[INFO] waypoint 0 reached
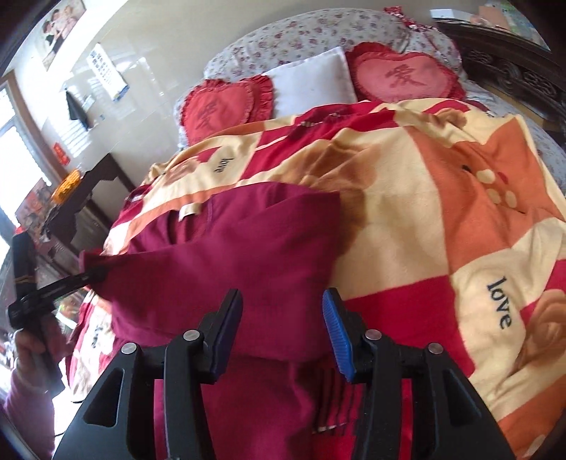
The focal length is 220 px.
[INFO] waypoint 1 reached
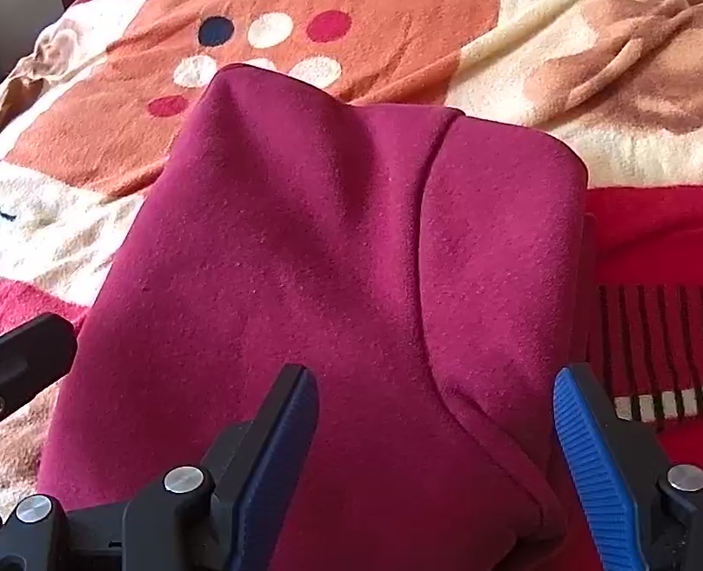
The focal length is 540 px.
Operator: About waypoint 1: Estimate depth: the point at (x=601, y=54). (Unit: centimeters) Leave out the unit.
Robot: 26.5
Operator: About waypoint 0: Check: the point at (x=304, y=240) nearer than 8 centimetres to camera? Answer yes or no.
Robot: No.
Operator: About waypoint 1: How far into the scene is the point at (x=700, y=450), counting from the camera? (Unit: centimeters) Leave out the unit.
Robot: 16.5
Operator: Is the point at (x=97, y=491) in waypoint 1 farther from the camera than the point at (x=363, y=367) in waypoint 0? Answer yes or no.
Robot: Yes.
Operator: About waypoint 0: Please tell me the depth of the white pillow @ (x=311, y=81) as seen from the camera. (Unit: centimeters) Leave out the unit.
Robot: 56.9
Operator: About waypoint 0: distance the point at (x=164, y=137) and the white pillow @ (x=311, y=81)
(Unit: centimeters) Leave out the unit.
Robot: 115.3
